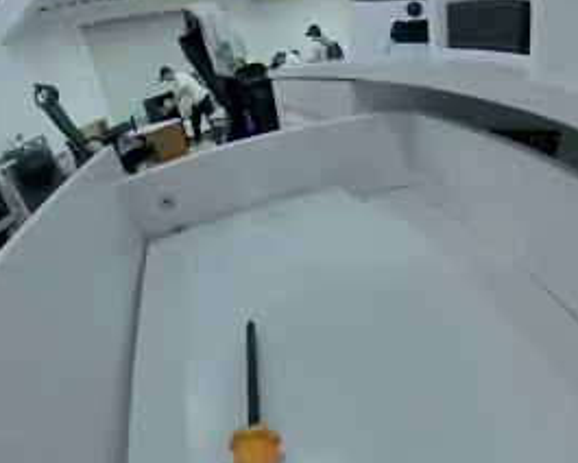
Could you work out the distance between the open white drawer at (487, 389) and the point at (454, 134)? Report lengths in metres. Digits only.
0.205
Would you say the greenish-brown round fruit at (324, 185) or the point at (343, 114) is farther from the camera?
Not in the image
